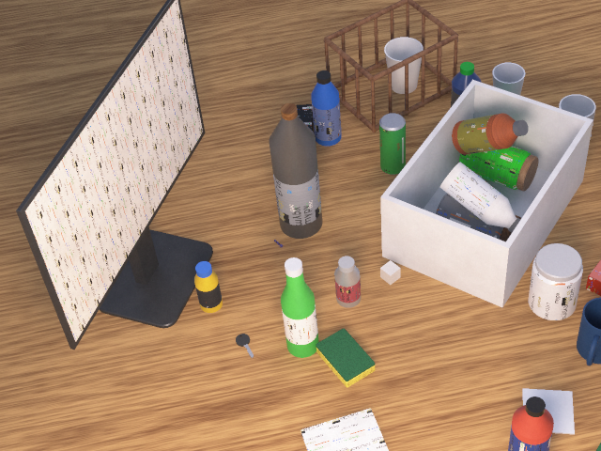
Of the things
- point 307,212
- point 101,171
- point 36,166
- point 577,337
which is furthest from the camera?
point 36,166

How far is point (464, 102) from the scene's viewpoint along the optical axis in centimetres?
217.0

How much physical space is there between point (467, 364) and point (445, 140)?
1.563 ft

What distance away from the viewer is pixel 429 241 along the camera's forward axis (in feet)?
6.564

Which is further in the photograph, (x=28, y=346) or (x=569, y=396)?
(x=28, y=346)

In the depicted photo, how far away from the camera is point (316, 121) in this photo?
2300mm

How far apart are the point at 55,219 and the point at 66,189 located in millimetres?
51

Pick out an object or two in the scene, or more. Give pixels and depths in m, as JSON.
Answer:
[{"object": "bottle", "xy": [531, 427], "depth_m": 1.687}, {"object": "mug", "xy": [590, 334], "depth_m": 1.865}]

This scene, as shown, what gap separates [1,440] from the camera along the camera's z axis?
1.897 metres

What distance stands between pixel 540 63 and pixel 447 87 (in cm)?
23.8

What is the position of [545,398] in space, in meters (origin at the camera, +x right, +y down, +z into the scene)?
(0.427, 0.302, 1.868)

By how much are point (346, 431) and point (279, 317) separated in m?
0.289

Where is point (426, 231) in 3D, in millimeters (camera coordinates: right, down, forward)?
(234, 11, 1984)

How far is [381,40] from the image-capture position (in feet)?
8.445

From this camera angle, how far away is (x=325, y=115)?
227.5 cm

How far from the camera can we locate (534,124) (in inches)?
85.40

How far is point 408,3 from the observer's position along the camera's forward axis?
242.3 cm

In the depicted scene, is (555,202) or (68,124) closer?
(555,202)
